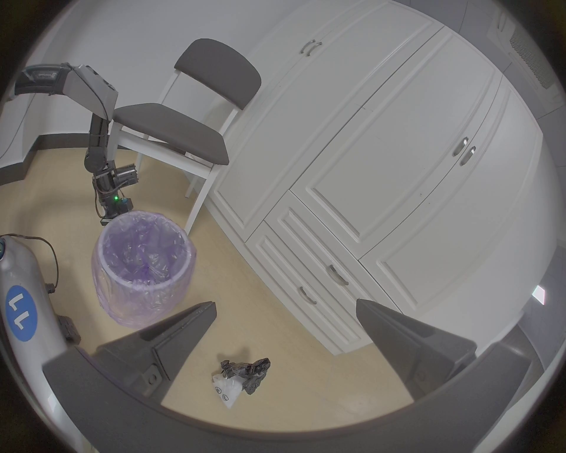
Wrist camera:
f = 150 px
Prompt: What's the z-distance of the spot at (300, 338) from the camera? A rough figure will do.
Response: Looks like 65 centimetres.

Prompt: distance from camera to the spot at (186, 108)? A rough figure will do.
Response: That's 81 centimetres.

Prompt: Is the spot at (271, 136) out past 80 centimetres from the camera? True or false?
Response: False

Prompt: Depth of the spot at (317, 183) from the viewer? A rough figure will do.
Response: It's roughly 58 centimetres from the lens.

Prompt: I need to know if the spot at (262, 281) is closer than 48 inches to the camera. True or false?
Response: True

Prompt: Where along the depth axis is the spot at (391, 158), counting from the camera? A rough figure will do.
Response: About 44 centimetres.

